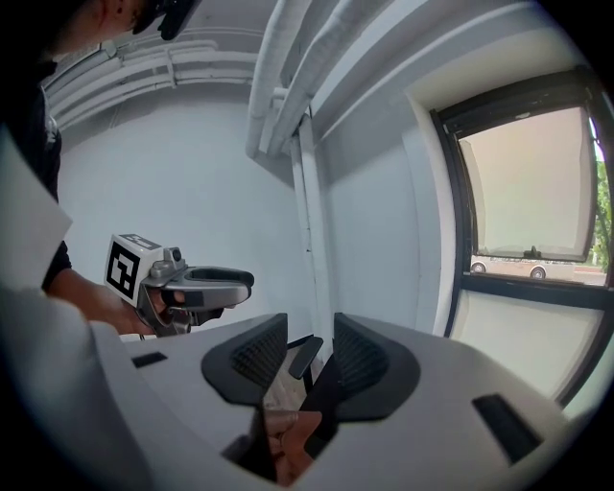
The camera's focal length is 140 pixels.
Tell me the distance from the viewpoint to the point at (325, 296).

997 mm

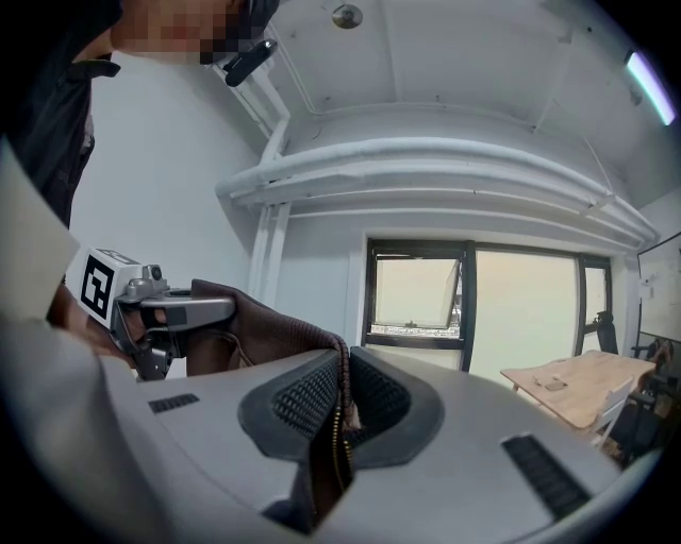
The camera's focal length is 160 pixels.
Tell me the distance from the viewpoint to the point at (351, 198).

1249 mm

